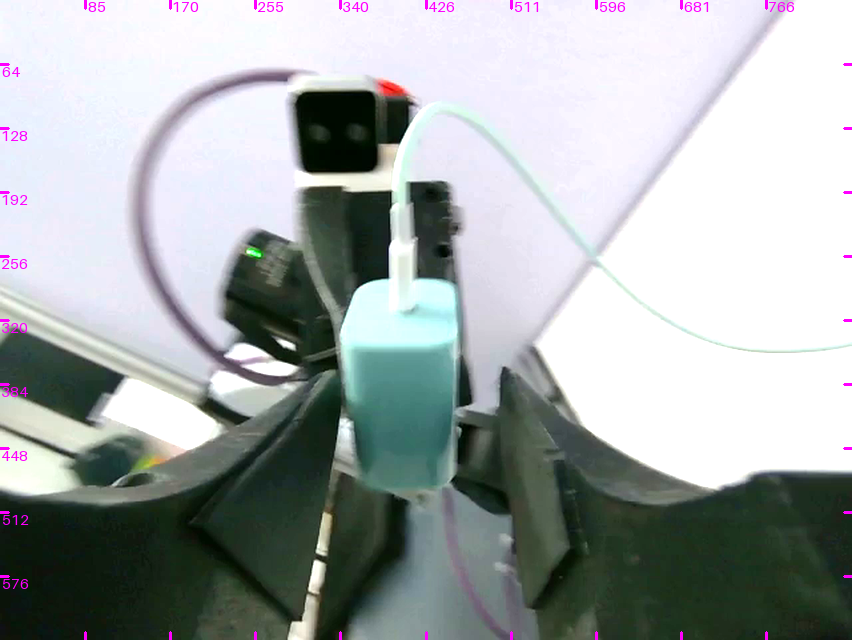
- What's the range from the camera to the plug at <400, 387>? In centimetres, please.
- 11.9cm.
